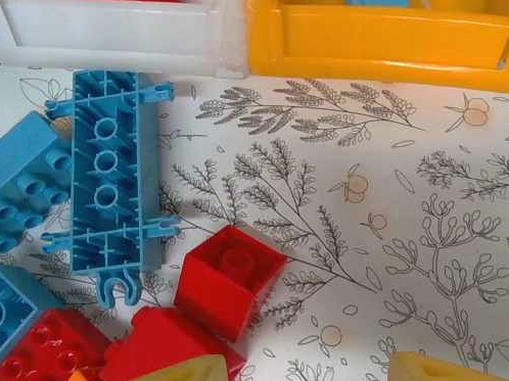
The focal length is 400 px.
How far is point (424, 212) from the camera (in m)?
0.182
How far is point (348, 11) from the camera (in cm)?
15.7
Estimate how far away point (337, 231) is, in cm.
18.3
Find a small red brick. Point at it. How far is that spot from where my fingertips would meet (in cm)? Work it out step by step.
Where the fingertips would meet: pixel (308, 372), depth ≈ 9.3 cm
Small red brick: pixel (229, 280), depth ≈ 15.1 cm
Forward = object depth − fingertip depth = 15.1 − 9.3 = 5.8 cm
Right of the fingertips ≈ -2.9 cm
Down from the fingertips ≈ -1.3 cm
Distance = √(forward² + right² + down²) = √(5.8² + (-2.9)² + (-1.3)²) = 6.6 cm
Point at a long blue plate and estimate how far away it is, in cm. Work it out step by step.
Pixel: (106, 185)
Edges: (109, 308), (114, 72)
Size in the image = √((114 − 109)² + (308 − 72)²) = 236 px
Physical size ≈ 10.9 cm
Depth = focal length × physical size ÷ size in the image = 400 × 10.9 ÷ 236 = 18.5 cm
